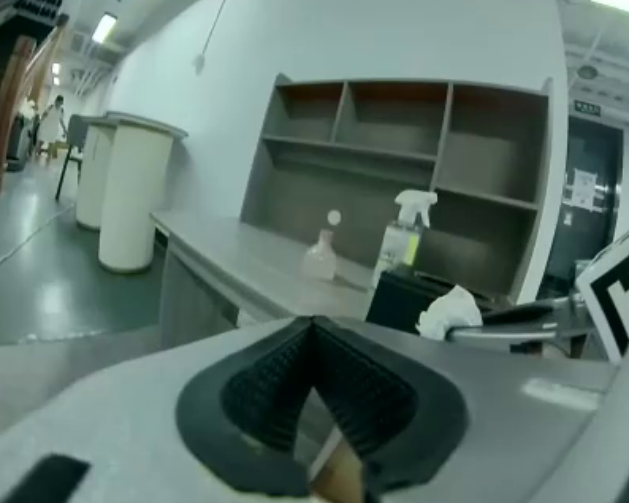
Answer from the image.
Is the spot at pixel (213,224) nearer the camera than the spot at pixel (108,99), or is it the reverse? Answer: the spot at pixel (213,224)
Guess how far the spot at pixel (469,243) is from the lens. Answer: 23.5 inches
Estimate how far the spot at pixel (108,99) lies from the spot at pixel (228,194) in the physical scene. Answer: 155.4 inches
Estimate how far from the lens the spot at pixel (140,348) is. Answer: 28.5 inches
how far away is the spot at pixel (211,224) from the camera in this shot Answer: 28.5 inches
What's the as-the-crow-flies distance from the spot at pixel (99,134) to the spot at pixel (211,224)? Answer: 48.2 inches
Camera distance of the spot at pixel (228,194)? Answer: 42.7 inches
